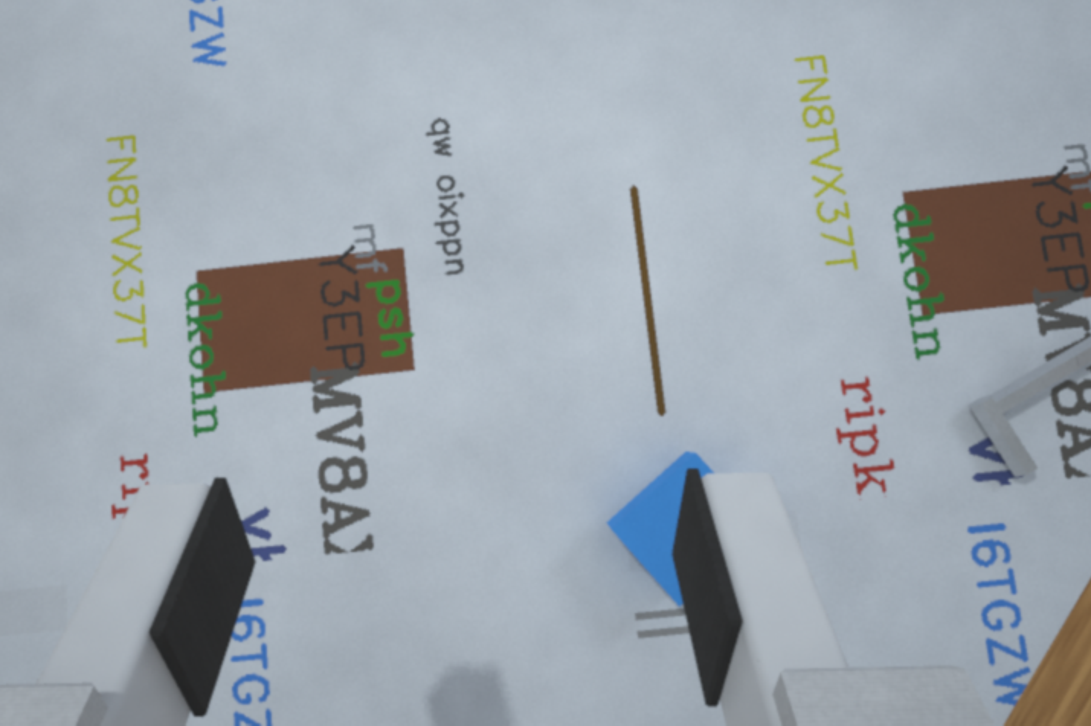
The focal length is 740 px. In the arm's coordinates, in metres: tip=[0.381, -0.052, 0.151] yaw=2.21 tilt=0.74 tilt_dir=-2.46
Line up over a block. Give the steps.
Block: pixel (658, 522)
Going straight down, the gripper lands at: (494, 481)
Error right in the image: about 0.047 m
Error up in the image: about -0.011 m
Image right, in the arm's axes = (cos(yaw), sin(yaw)) = (cos(2.21), sin(2.21)) = (-0.597, 0.803)
Image up, in the arm's axes = (-sin(yaw), cos(yaw)) = (-0.803, -0.597)
Move = error right * image right + error up * image up = 0.047 * (-0.597, 0.803) + (-0.011) * (-0.803, -0.597) = (-0.019, 0.044) m
Goal = tip + move = (0.381, -0.052) + (-0.019, 0.044) = (0.362, -0.008) m
Length of the move = sqrt((-0.019)^2 + 0.044^2) = 0.048 m
Lined up already (within 0.02 m)? 0.048 >= 0.02, so no
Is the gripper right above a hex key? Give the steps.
Hex key: pixel (1052, 377)
Going straight down, the gripper lands at: (494, 481)
Error right in the image: about 0.165 m
Error up in the image: about 0.027 m
Image right, in the arm's axes = (cos(yaw), sin(yaw)) = (cos(2.21), sin(2.21)) = (-0.597, 0.803)
Image up, in the arm's axes = (-sin(yaw), cos(yaw)) = (-0.803, -0.597)
Move = error right * image right + error up * image up = 0.165 * (-0.597, 0.803) + 0.027 * (-0.803, -0.597) = (-0.120, 0.116) m
Goal = tip + move = (0.381, -0.052) + (-0.120, 0.116) = (0.261, 0.064) m
Length of the move = sqrt((-0.120)^2 + 0.116^2) = 0.167 m
Lined up (within 0.02 m)? 0.167 >= 0.02, so no
